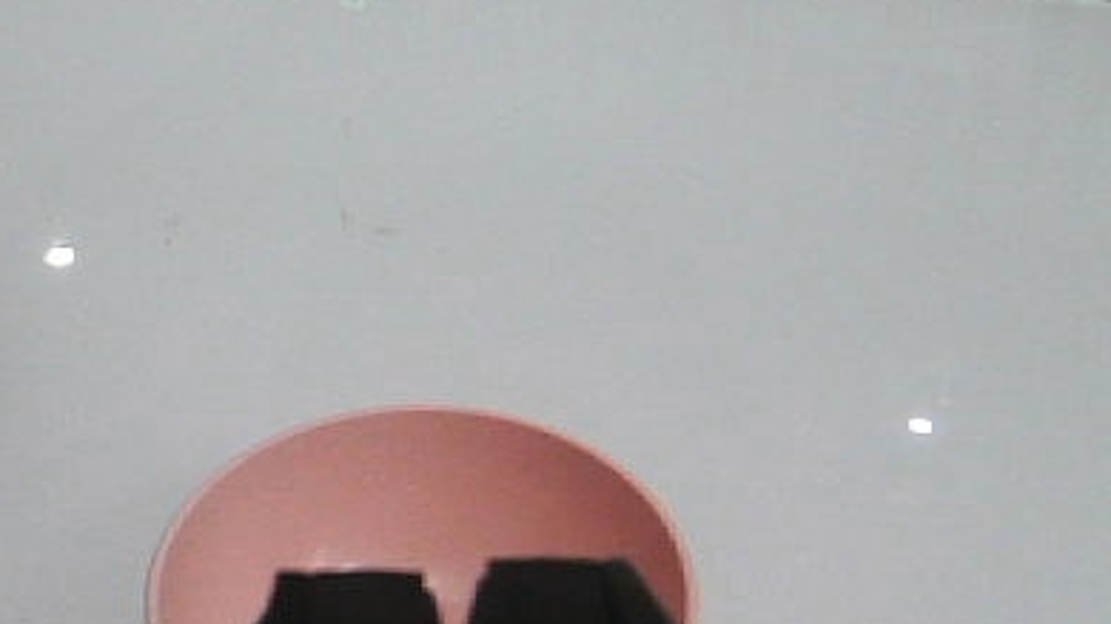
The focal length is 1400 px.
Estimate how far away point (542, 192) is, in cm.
63.1
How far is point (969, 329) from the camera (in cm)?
54.0
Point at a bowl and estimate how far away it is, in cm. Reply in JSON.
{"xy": [425, 491], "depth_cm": 41.0}
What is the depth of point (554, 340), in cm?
53.5
